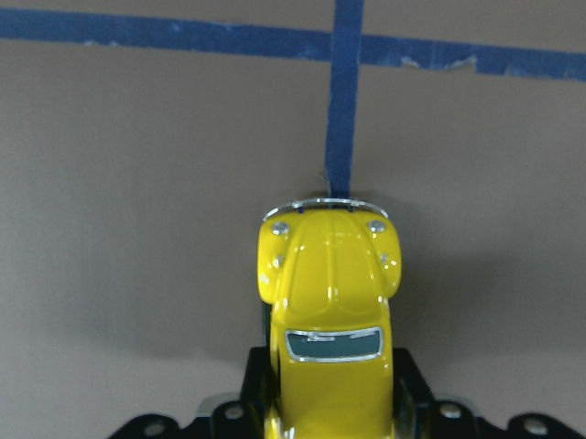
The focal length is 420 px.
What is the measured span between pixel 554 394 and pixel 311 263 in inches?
5.05

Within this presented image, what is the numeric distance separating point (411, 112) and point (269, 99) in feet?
0.168

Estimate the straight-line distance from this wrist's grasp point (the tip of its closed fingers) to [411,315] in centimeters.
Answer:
3.9

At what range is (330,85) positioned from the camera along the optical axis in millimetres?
150

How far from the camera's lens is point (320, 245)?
0.129 metres

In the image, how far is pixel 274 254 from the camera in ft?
0.430

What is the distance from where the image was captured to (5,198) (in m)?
0.148

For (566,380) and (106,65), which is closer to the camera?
(106,65)

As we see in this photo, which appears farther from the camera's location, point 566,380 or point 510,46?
point 566,380

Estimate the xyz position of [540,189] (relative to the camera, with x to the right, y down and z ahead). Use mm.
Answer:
(93, -12, 161)

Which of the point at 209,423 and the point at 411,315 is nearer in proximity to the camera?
the point at 209,423

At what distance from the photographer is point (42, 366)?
0.522 feet

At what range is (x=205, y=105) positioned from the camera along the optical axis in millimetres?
148

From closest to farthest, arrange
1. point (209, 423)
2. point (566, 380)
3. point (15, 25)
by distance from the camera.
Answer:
point (209, 423)
point (15, 25)
point (566, 380)

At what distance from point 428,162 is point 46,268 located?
144mm

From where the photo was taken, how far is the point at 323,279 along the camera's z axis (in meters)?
0.126

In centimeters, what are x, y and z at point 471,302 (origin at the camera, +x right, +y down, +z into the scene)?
(6.9, 3.2, 16.6)

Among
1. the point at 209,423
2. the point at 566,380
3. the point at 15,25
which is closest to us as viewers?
the point at 209,423

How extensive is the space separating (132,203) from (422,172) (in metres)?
0.106

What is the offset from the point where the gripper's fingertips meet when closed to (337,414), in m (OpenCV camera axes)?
(0.000, -0.002, -0.038)

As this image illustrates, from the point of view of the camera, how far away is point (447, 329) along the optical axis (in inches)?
6.60

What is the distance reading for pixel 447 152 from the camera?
0.512 feet

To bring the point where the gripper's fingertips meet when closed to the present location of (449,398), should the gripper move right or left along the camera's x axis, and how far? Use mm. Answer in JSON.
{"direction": "right", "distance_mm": 31}

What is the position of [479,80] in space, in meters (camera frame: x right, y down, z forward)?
(0.066, -0.051, 0.153)

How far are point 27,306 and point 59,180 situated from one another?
0.160 ft

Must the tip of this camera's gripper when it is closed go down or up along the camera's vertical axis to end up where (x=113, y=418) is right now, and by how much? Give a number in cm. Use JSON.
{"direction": "down", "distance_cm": 1.9}

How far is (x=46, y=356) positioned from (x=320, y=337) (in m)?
0.108
